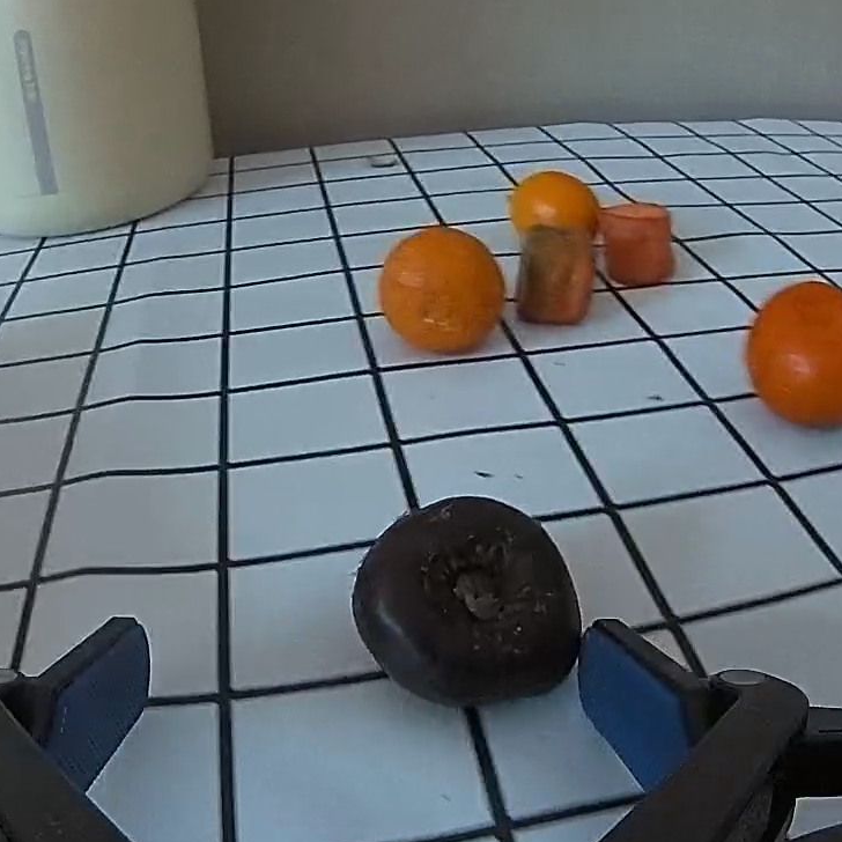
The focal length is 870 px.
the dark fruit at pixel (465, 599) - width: 4 centimetres
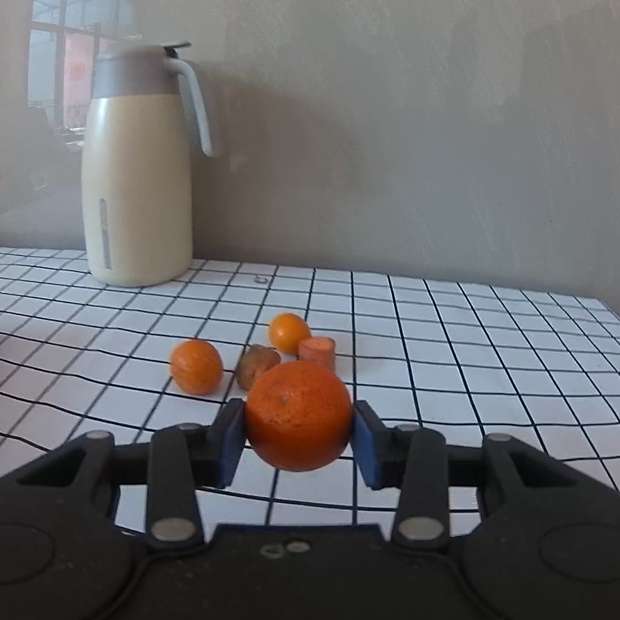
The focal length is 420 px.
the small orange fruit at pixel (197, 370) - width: 4 centimetres
